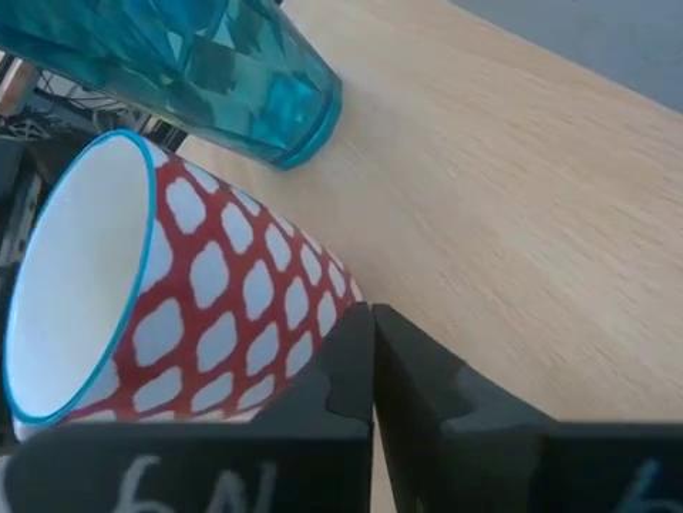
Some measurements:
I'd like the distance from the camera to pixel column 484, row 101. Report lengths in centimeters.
19.0
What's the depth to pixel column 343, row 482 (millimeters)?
35
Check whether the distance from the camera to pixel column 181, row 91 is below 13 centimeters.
Nope.
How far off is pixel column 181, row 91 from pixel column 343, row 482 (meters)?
0.188
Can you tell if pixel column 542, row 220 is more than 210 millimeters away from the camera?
Nope.
